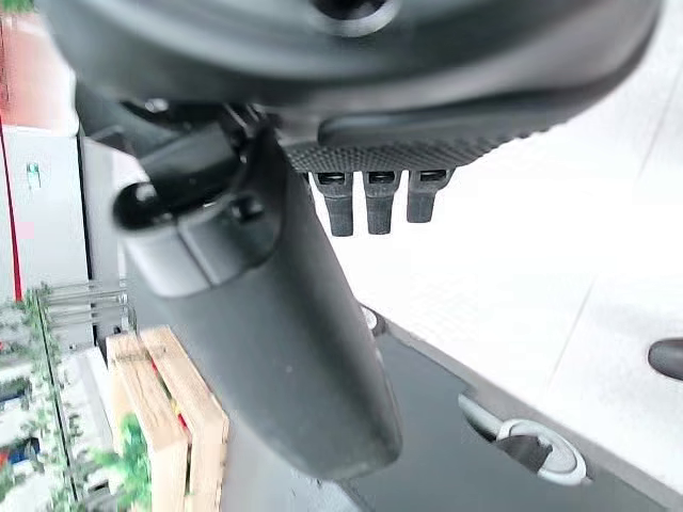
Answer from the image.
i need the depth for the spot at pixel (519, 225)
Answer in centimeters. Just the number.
59.3
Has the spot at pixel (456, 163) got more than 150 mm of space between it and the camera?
Nope.
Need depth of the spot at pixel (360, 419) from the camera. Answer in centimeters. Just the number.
8.2
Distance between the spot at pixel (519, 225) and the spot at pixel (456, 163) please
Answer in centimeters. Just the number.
59.8
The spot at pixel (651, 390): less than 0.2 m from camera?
Nope.
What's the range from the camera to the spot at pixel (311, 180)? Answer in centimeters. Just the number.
12.0
